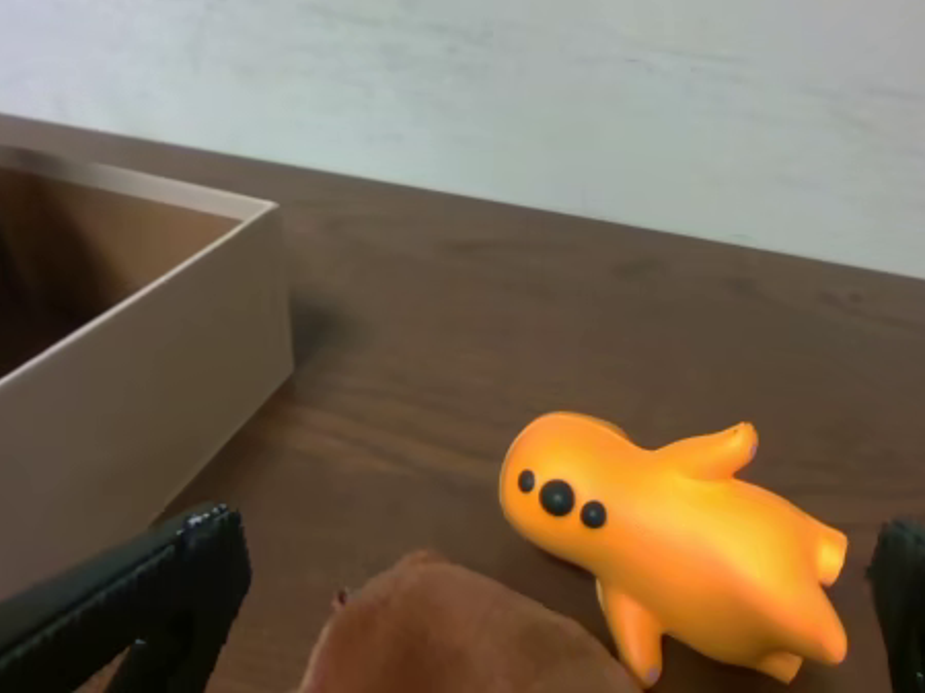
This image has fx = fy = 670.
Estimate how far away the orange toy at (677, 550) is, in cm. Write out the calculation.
Real span ≈ 11.4 cm
Edge pixels: (547, 550), (845, 550)
Span in the image = 845 − 547 = 298 px
Distance from the camera = focal length × real span ÷ span in the image = 670 × 11.4 ÷ 298 = 25.6 cm
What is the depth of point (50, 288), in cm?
38.9
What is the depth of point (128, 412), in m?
0.255
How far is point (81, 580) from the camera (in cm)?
7.2
